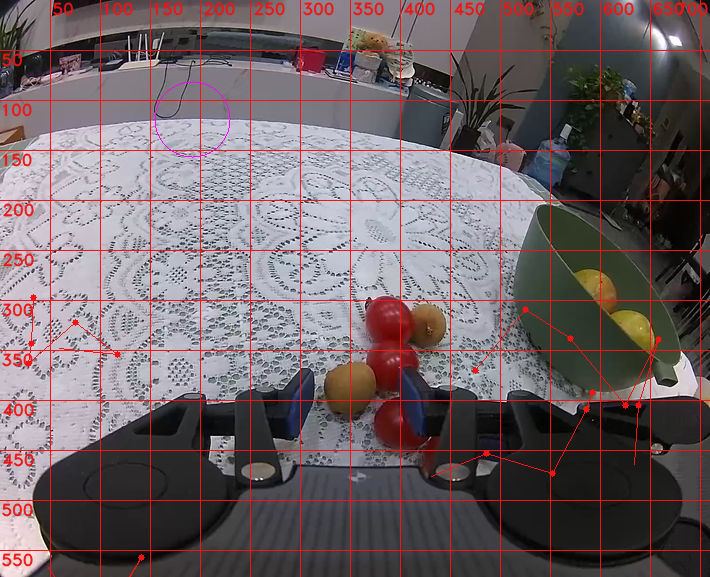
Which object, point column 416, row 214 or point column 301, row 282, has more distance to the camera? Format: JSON {"value": "point column 416, row 214"}
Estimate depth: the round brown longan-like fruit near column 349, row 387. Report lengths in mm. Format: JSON {"value_mm": 161}
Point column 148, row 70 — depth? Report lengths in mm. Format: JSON {"value_mm": 1008}
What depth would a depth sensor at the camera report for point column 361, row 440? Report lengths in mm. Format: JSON {"value_mm": 164}
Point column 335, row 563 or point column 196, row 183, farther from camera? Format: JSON {"value": "point column 196, row 183"}
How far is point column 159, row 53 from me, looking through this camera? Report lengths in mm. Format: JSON {"value_mm": 1091}
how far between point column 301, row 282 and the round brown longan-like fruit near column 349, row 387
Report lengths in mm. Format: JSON {"value_mm": 97}
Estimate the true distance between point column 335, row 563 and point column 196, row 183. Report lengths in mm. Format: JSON {"value_mm": 322}
